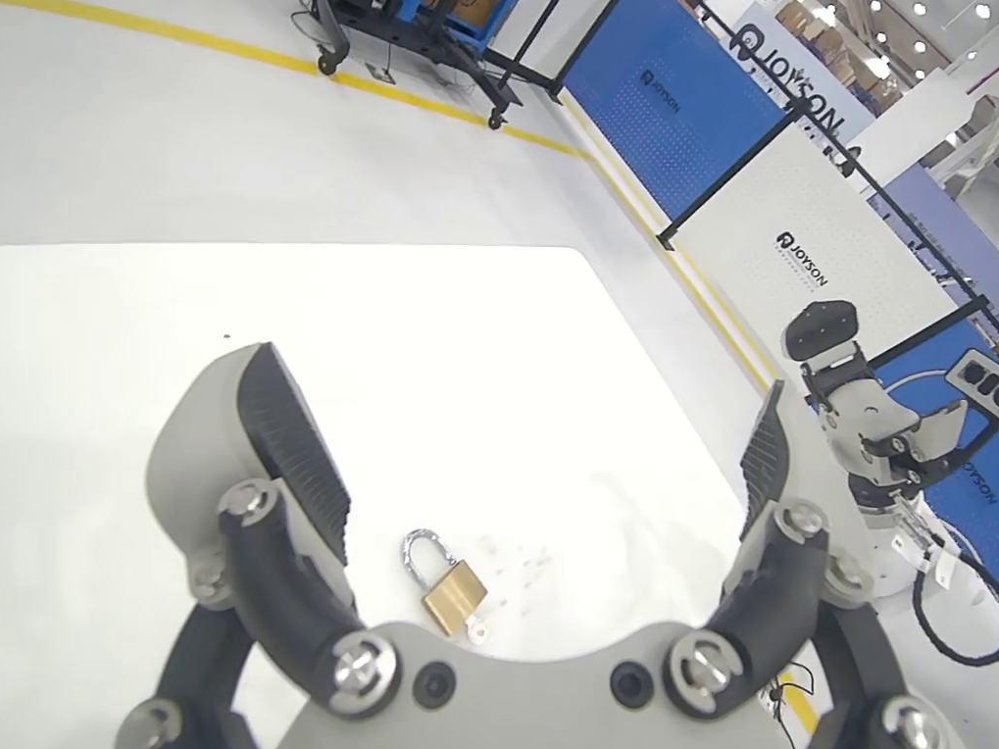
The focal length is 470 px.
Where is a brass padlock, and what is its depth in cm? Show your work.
Pixel: (455, 596)
Endpoints: (409, 534), (484, 638)
Apparent size = sqrt((484 - 409)^2 + (638 - 534)^2) = 128 px
True size ≈ 9.8 cm
Distance = focal length * true size / apparent size = 470 * 9.8 / 128 = 36.0 cm
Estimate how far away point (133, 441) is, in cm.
27.7
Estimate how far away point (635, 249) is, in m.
2.93
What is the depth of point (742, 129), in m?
2.85
